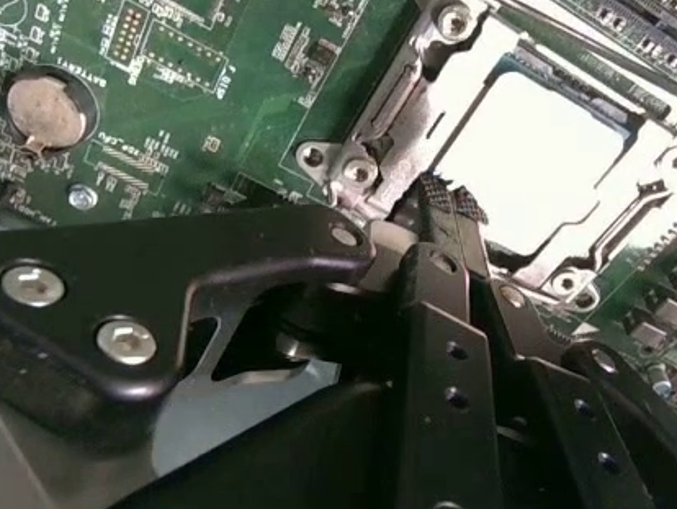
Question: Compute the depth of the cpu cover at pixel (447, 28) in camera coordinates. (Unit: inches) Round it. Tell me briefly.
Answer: Looking through the camera, the cpu cover at pixel (447, 28) is about 6 inches away.

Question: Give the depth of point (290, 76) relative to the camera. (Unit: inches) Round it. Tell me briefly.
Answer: Looking through the camera, point (290, 76) is about 7 inches away.

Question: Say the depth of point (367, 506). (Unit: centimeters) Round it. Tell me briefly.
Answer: Along the camera's viewing axis, point (367, 506) is 7 centimeters out.

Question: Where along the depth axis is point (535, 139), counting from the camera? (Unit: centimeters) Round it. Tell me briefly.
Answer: Point (535, 139) appears at a camera distance of 16 centimeters.

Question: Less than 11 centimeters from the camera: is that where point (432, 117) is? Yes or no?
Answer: No

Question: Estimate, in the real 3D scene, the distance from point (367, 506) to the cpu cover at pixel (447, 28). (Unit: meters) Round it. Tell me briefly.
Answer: Taking depth into account, point (367, 506) and the cpu cover at pixel (447, 28) are 0.11 meters apart.

